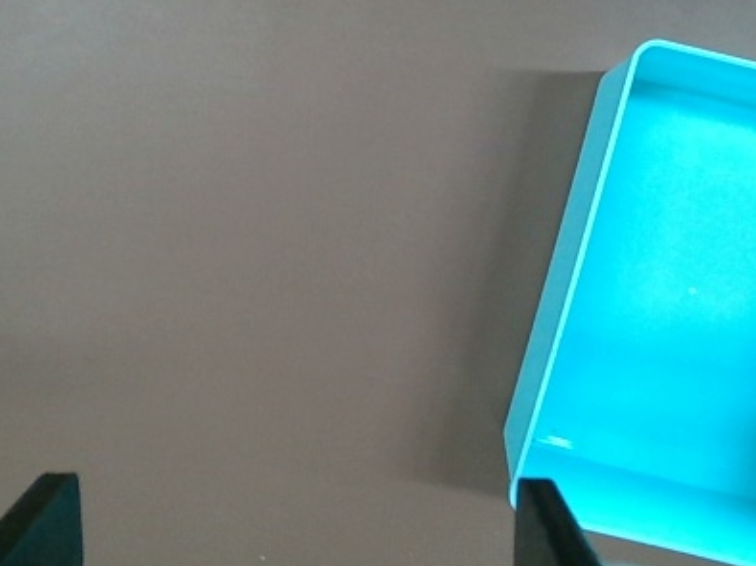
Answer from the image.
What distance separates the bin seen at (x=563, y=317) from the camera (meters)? 0.476 meters
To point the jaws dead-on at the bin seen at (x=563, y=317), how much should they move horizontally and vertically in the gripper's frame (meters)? right 0.148 meters; down 0.035 meters
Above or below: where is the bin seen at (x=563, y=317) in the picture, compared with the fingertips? above
